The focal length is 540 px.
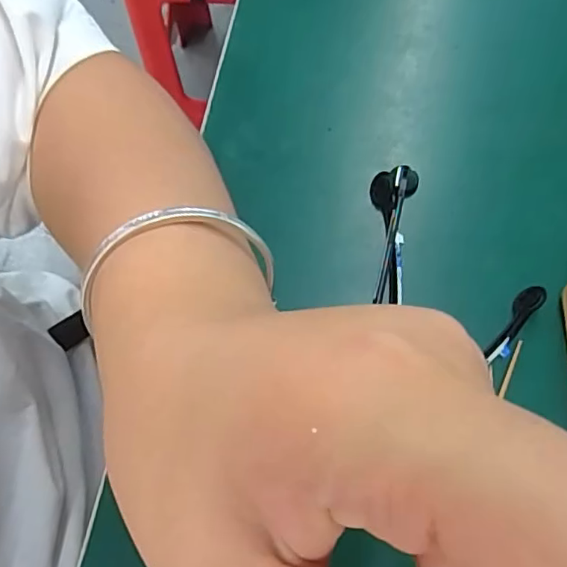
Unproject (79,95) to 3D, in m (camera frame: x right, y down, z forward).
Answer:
(-0.079, -0.071, 0.229)

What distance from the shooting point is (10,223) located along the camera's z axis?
257mm

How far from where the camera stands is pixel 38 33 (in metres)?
0.237

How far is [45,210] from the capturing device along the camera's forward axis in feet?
0.787

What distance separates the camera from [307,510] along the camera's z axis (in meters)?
0.080

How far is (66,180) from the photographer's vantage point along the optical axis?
0.236 metres

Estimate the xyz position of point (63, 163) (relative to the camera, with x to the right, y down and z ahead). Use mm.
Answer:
(-88, -46, 234)

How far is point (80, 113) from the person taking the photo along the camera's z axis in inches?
9.03

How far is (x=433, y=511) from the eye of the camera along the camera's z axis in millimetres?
65

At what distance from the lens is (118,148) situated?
0.234 m

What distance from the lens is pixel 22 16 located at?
0.229 m
